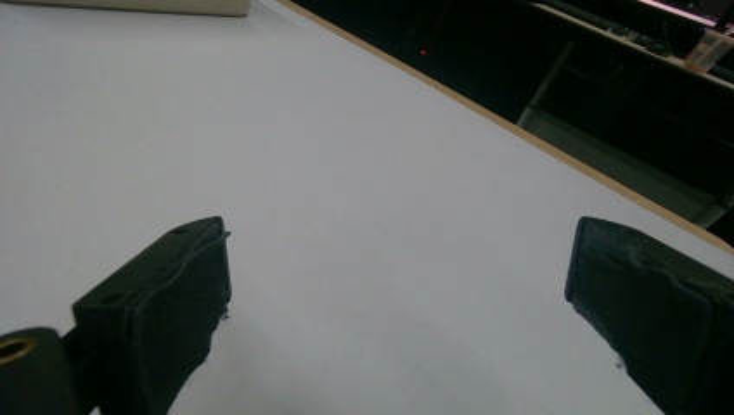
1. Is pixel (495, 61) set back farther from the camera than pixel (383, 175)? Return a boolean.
true
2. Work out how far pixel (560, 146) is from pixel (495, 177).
They're about 152.6 centimeters apart.
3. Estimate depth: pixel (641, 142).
Maybe 150.7 centimeters.
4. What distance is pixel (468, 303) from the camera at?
About 20.0 centimeters.
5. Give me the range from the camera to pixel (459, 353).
17.4 centimeters from the camera.
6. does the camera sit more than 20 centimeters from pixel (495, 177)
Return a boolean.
true
